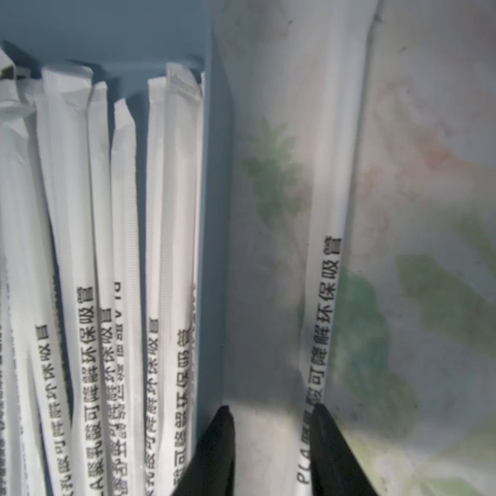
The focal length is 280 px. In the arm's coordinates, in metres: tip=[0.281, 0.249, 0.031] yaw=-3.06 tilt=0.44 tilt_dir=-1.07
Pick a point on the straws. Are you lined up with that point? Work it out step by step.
Straws: at (65, 193)
Spot straight below the gripper: (270, 389)
Error right in the image ≈ -0.080 m
Error up in the image ≈ 0.072 m
Image right, in the arm's axes = (cos(yaw), sin(yaw)) = (cos(-3.06), sin(-3.06)) = (-0.997, -0.082)
Image up, in the arm's axes = (-sin(yaw), cos(yaw)) = (0.082, -0.997)
Move = error right × image right + error up × image up = -0.080 × (-0.997, -0.082) + 0.072 × (0.082, -0.997) = (0.086, -0.065) m
Goal = tip + move = (0.281, 0.249) + (0.086, -0.065) = (0.367, 0.184) m
Length of the move = √(0.086² + (-0.065)²) = 0.108 m
Lined up (within 0.02 m)? 0.108 ≥ 0.02, so no
